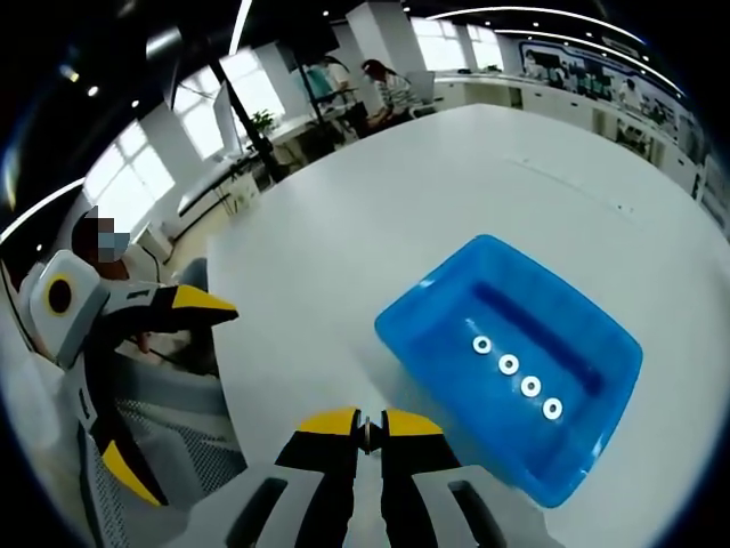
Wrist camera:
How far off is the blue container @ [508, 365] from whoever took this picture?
15.5 cm

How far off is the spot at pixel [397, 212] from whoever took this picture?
31.9 cm

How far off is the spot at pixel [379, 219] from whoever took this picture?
32.0 cm

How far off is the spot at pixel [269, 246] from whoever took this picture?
36.7 cm

